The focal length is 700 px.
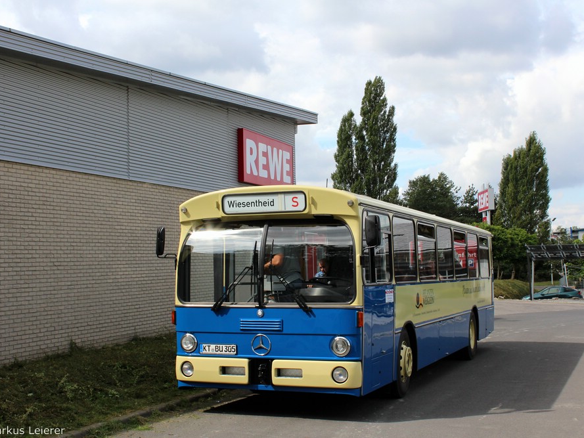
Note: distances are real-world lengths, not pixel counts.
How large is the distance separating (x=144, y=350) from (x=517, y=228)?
2280 inches

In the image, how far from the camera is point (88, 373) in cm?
1030

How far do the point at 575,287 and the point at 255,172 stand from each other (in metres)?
43.6

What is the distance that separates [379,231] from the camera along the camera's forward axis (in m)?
8.12

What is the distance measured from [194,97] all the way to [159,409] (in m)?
9.54

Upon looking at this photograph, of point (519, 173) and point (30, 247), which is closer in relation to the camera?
point (30, 247)

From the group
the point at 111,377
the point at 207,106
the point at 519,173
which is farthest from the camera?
the point at 519,173

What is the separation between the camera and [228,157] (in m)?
17.9

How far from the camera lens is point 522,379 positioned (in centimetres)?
1149

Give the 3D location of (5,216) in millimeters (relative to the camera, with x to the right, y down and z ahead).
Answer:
(-4744, -44, 11577)

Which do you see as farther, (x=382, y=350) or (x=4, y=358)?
(x=4, y=358)

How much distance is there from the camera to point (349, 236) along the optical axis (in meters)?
8.36

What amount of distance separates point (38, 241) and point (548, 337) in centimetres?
1397

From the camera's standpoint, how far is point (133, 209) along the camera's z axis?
48.1 ft

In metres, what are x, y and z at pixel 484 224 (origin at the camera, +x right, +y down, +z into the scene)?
(16.32, 0.44, 58.93)

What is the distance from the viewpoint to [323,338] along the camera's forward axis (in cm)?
805

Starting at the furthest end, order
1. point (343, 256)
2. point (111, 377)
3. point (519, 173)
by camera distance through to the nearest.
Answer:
point (519, 173) → point (111, 377) → point (343, 256)

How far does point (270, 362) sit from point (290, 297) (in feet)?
2.65

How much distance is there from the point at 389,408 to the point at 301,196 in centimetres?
306

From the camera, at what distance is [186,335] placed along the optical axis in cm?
867

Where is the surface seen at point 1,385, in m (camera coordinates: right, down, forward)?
(-3.81, 2.19, 9.16)

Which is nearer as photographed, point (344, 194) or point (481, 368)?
point (344, 194)

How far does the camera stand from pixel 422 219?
1145cm
